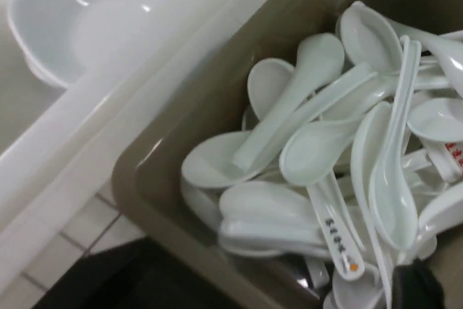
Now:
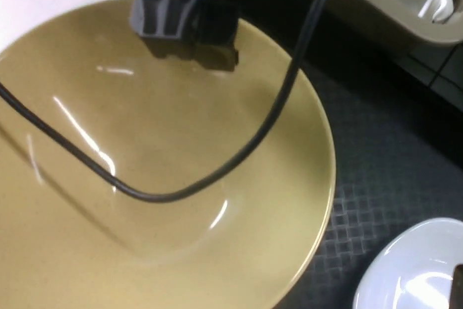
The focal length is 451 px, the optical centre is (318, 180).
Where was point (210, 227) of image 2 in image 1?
out of view
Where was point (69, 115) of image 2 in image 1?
out of view
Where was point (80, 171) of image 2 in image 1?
out of view
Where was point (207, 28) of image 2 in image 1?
out of view
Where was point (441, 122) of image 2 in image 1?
out of view
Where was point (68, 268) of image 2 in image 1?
out of view
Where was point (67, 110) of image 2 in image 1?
out of view
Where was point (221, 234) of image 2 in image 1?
out of view
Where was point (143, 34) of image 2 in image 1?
out of view
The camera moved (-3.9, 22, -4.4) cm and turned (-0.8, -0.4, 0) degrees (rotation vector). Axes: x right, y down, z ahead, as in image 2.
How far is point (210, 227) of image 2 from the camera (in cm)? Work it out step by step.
Same point in image 1: out of view, so can't triangulate
Depth ~ 33.5 cm
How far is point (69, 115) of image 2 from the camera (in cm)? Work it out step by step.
Same point in image 1: out of view, so can't triangulate
Depth ~ 31.7 cm
